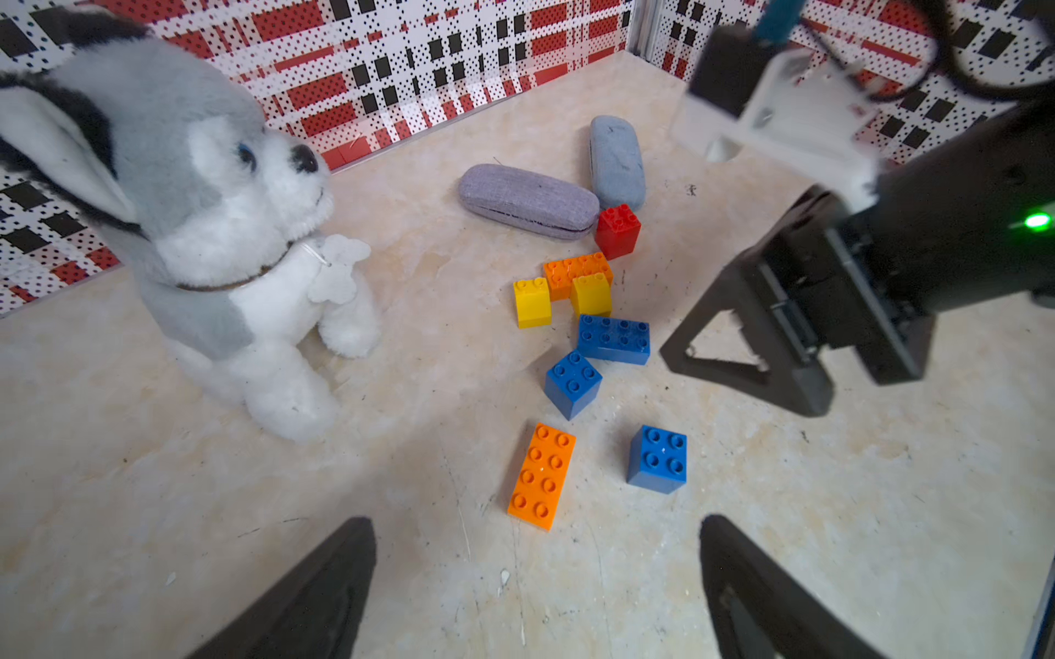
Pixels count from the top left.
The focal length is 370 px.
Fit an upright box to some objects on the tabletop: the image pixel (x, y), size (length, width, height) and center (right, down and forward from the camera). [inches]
1. blue toy brick: [658, 462]; [1.4, 1.3, 1.6]; [3.6, 3.6, 10.7] in
2. blue toy brick: [572, 383]; [1.4, 1.4, 1.5]; [1.4, 1.8, 11.9] in
3. yellow toy brick: [532, 297]; [1.2, 1.2, 1.2]; [0.2, -0.8, 13.7] in
4. yellow toy brick: [590, 295]; [1.4, 1.1, 1.3]; [2.4, -1.0, 13.8] in
5. orange toy brick: [560, 275]; [2.6, 1.3, 0.9]; [2.0, -1.9, 14.6] in
6. red toy brick: [617, 233]; [1.4, 1.2, 1.6]; [3.6, -3.6, 15.3] in

